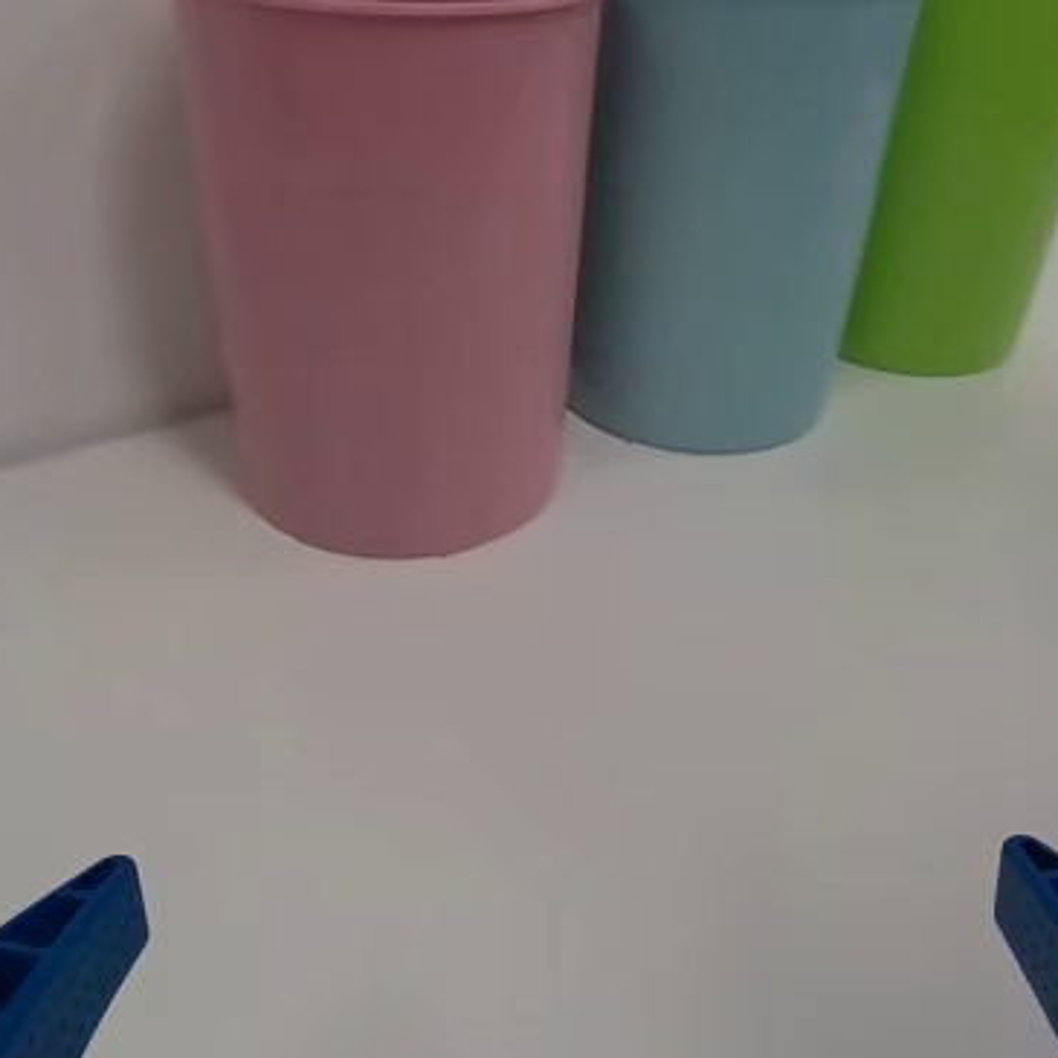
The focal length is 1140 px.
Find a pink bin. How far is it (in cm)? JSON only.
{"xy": [395, 184], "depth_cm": 38.8}
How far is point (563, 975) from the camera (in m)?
0.328
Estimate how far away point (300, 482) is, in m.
0.471
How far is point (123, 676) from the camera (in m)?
0.423
